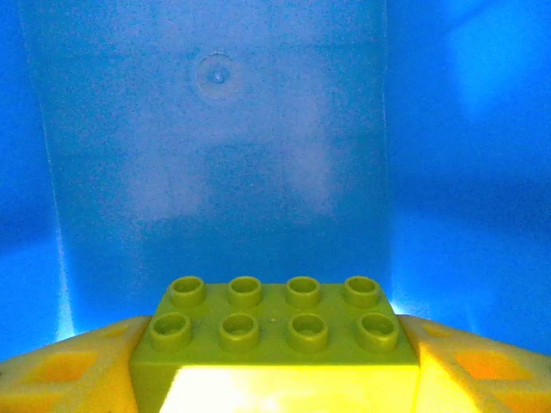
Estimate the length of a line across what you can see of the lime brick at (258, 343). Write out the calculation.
Real size ≈ 6.3 cm
Endpoints: (138, 344), (409, 343)
Apparent size = sqrt((409 - 138)^2 + (344 - 343)^2) = 271 px
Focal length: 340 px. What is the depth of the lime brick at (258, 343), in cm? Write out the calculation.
Depth = focal length * real size / apparent size = 340 * 6.3 / 271 = 7.9 cm
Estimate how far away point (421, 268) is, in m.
0.12
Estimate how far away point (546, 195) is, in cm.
6.8
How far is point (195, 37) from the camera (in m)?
0.12
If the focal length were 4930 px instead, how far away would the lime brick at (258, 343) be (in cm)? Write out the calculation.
Depth = focal length * real size / apparent size = 4930 * 6.3 / 271 = 114.6 cm
